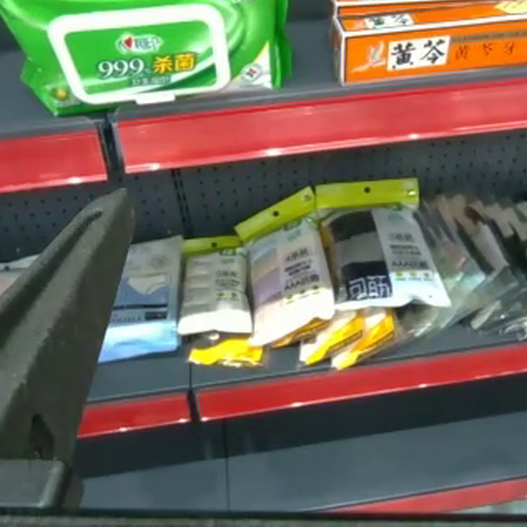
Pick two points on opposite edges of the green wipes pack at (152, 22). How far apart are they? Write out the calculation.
True size ~ 18.6 cm
Endpoints: (19, 40), (286, 5)
Size in pixels = sqrt((286 - 19)**2 + (40 - 5)**2) = 269 px
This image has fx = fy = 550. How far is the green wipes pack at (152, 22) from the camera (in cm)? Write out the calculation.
Depth = focal length * true size / size in pixels = 550 * 18.6 / 269 = 38.0 cm
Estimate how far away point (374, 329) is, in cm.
68.8
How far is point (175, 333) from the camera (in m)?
0.73
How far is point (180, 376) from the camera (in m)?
0.72
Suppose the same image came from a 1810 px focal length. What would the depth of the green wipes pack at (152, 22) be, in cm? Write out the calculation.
Depth = focal length * true size / size in pixels = 1810 * 18.6 / 269 = 125.2 cm
